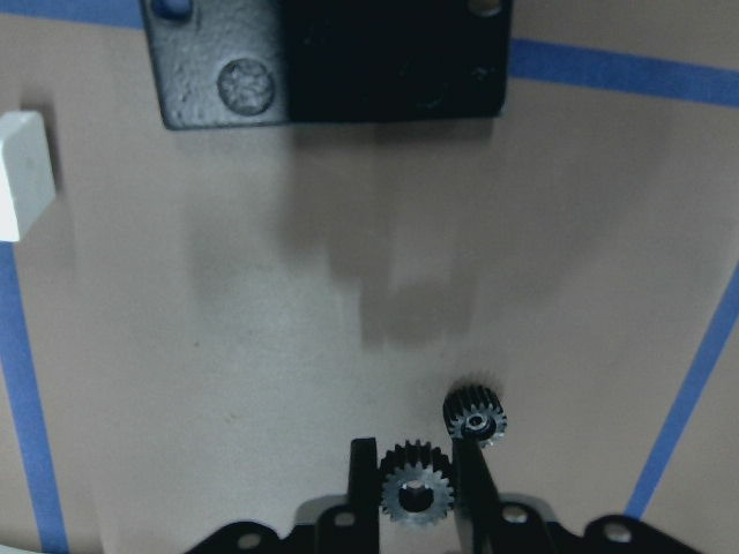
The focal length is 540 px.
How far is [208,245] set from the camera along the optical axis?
160 millimetres

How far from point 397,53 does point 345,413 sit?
0.123m

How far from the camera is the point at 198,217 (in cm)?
15.6

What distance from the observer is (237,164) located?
151 millimetres

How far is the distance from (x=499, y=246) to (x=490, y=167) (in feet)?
0.086

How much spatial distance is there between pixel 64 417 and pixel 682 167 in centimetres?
21.8

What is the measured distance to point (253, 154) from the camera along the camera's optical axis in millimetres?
150

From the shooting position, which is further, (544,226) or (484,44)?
(544,226)

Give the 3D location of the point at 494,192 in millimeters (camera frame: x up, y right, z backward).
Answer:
(26, 37, -162)

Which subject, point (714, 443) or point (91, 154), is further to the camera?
point (714, 443)

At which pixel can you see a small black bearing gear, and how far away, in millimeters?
[415, 496], 150 millimeters

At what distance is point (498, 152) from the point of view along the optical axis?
6.19 inches

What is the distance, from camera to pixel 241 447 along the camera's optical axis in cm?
19.7

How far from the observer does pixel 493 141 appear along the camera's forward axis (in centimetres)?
15.5

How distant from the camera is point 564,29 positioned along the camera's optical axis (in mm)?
144

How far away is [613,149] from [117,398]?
0.179m

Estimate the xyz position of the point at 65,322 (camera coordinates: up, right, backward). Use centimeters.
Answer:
(-1.4, -9.6, -16.7)

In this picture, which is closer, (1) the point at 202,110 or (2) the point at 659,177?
(1) the point at 202,110
